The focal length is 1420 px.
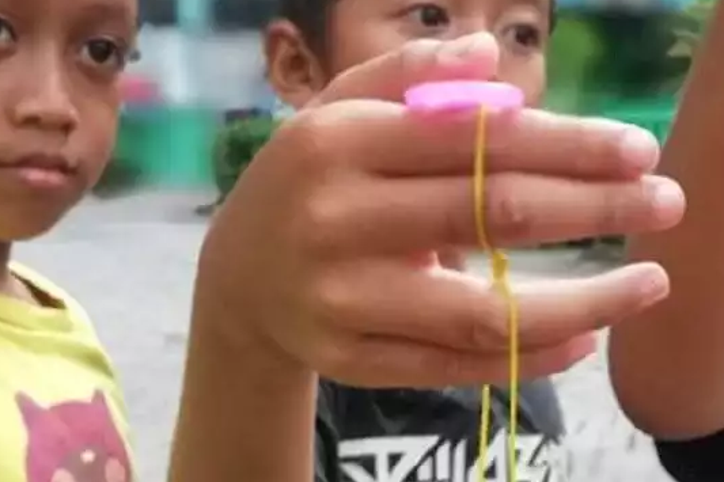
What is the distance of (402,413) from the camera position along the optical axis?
0.66m

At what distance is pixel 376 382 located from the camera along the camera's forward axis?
1.19 ft

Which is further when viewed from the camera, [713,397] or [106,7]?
[106,7]

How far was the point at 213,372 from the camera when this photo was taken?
0.41 m

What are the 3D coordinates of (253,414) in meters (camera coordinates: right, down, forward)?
(-0.03, 0.05, 0.42)

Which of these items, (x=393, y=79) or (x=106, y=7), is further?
(x=106, y=7)

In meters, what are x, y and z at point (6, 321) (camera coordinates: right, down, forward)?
(-0.16, 0.04, 0.63)

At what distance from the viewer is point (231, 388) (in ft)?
1.36

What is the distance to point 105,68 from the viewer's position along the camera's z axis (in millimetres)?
645

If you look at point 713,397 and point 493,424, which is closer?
point 713,397

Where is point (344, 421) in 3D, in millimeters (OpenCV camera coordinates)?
(-8, 83, 648)

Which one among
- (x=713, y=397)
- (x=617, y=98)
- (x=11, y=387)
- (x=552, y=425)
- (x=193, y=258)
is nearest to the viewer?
(x=193, y=258)

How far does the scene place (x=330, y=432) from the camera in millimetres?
616

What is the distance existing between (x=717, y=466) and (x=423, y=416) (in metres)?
0.16

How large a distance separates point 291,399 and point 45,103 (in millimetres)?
241

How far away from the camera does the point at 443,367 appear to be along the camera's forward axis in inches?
14.2

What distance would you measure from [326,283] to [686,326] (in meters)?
0.16

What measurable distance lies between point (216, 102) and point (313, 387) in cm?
99

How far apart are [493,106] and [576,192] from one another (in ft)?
0.09

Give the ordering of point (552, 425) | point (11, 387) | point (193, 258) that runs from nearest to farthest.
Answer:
point (193, 258)
point (11, 387)
point (552, 425)

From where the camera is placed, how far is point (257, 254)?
1.22 ft

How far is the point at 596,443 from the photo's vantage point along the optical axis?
7.34 ft

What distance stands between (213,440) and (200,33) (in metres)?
0.98
